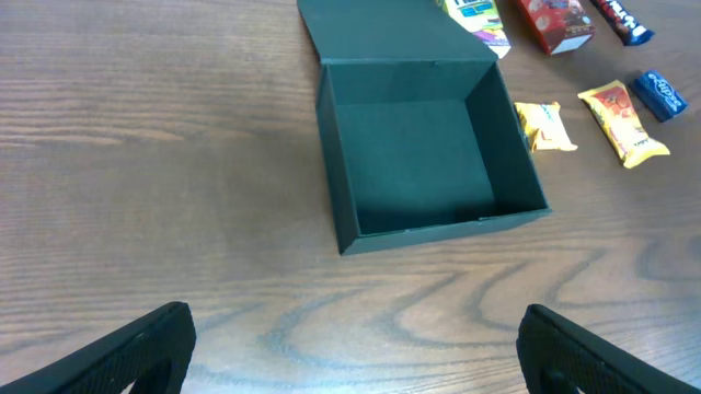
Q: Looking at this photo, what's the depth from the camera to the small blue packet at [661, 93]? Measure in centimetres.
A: 51.2 cm.
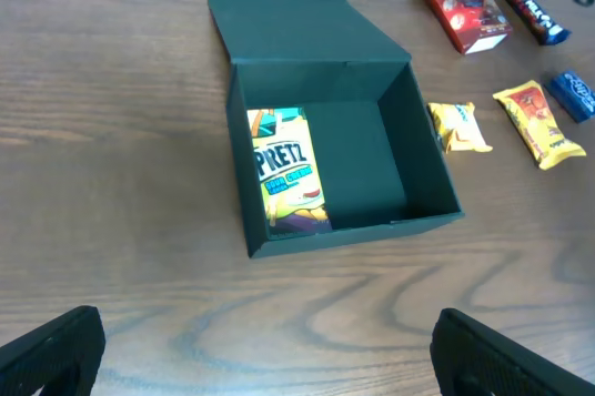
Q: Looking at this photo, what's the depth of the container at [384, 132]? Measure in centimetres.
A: 45.1 cm.
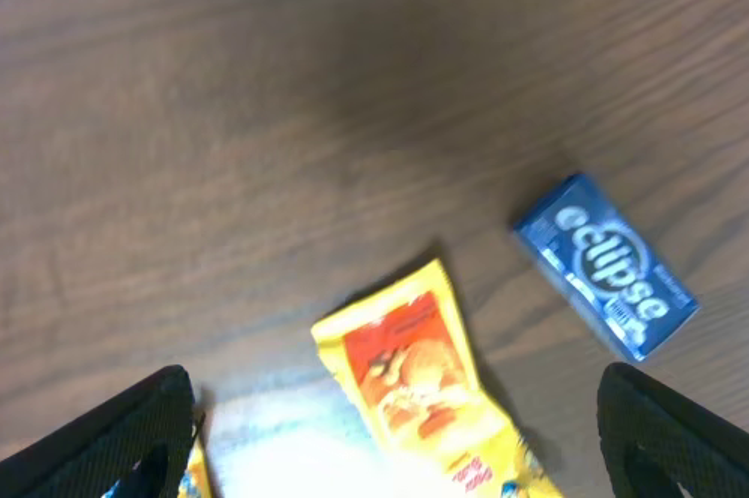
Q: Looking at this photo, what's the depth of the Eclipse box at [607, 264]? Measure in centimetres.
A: 20.5 cm.
